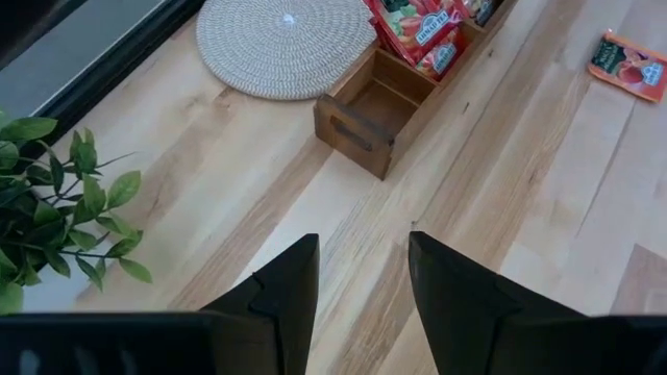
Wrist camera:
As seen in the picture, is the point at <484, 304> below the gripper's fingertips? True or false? true
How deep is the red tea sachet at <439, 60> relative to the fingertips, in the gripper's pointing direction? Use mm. around 225 mm
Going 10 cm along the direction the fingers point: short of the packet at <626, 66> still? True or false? true
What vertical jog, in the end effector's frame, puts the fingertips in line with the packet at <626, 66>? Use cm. up by 5.9 cm
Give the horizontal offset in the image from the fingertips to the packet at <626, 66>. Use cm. right by 29.0 cm
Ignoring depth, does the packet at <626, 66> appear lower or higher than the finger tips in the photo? higher
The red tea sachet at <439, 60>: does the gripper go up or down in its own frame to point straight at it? up
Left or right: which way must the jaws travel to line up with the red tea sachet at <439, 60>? right
